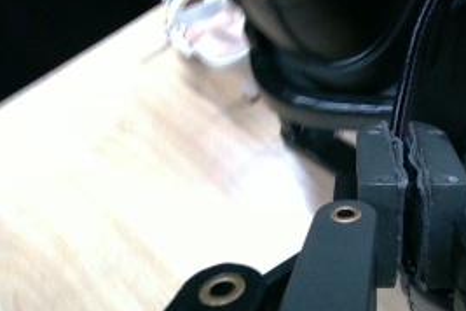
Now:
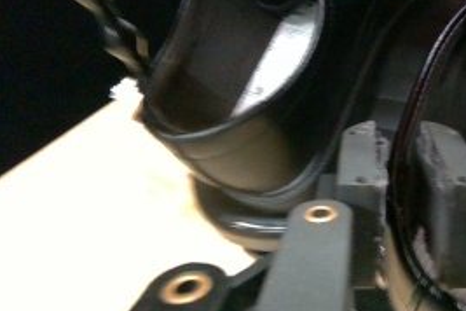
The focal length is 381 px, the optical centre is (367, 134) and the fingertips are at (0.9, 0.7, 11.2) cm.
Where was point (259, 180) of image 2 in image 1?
[328, 46]
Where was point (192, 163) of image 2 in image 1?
[276, 11]
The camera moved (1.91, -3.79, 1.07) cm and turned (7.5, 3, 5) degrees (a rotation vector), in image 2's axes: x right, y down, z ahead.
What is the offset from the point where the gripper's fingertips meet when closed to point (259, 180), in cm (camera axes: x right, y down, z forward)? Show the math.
Same point in image 1: (328, 46)
Lens distortion: small
Corrected for the turn = (328, 46) rotated by (-7.5, -3, -5) degrees = (303, 101)
Parallax in y = 101 − 180 = -79 px
Pixels from centre = 101 − 134 = -33 px
Depth = (focal length × move down − pixels from centre × move ahead) / parallax = (381 × (-3.79) − (-33) × 1.07) / (-79) = (-1443.99 − (-35.31)) / (-79) = -1408.68 / (-79) = 17.8 cm
Right of the camera = (x − centre x) × depth / focal length = (259 − 367) × 17.8 / 381 = -5.0 cm
Down from the camera = (y − centre y) × depth / focal length = (180 − 134) × 17.8 / 381 = 2.1 cm
From the fingertips = (right, down, depth) − fingertips = (-5.0, 2.1, 17.8) − (0.9, 0.7, 11.2) = (-5.9, 1.4, 6.6) cm
If I closed now, would that point be between the fingertips? no
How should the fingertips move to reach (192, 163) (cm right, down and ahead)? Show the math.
Same point in image 1: (276, 11)
Lens distortion: small
Corrected for the turn = (276, 11) rotated by (-7.5, -3, -5) degrees = (250, 72)
Parallax in y = 72 − 163 = -91 px
Pixels from centre = 72 − 134 = -62 px
Depth = (focal length × move down − pixels from centre × move ahead) / parallax = (381 × (-3.79) − (-62) × 1.07) / (-91) = (-1443.99 − (-66.34)) / (-91) = -1377.65 / (-91) = 15.1 cm
Right of the camera = (x − centre x) × depth / focal length = (192 − 367) × 15.1 / 381 = -6.9 cm
Down from the camera = (y − centre y) × depth / focal length = (163 − 134) × 15.1 / 381 = 1.1 cm
From the fingertips = (right, down, depth) − fingertips = (-6.9, 1.1, 15.1) − (0.9, 0.7, 11.2) = (-7.8, 0.4, 3.9) cm
If I closed now, would that point be between the fingertips? no
